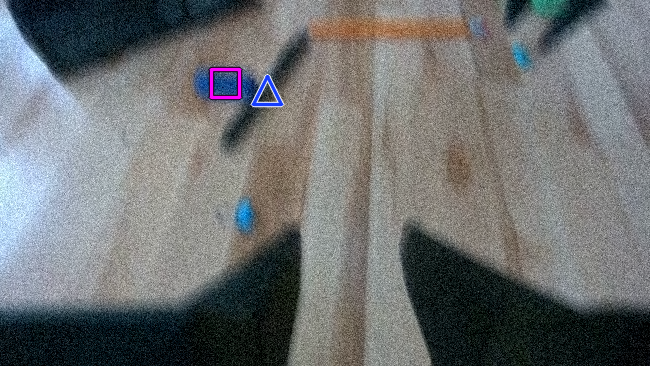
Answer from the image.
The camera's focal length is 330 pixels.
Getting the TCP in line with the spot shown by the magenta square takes 9.3 cm left and 4.2 cm up.
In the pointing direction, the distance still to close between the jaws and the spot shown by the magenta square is 18.0 cm.
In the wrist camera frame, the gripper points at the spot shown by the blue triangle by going up.
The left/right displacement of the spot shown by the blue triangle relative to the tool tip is 6.0 cm left.
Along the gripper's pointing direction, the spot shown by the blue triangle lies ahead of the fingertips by 17.8 cm.
